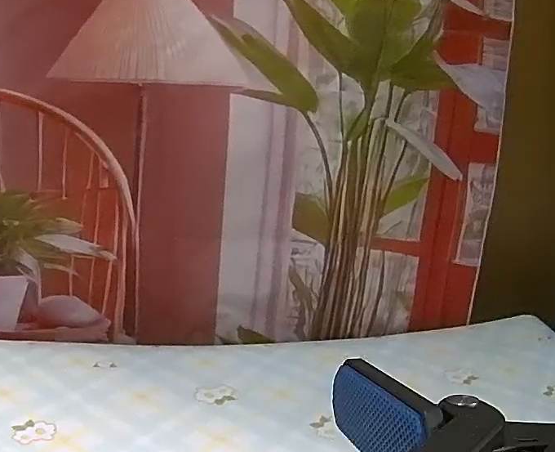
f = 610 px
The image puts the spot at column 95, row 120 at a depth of 72.0 cm.
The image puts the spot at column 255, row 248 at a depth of 82.3 cm.
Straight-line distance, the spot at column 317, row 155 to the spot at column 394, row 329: 29.0 cm.
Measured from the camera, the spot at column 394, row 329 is 89.2 cm away.
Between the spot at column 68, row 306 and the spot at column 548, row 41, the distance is 79.4 cm.
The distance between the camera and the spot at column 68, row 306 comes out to 80.1 cm.
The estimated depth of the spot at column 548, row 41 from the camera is 81.5 cm.
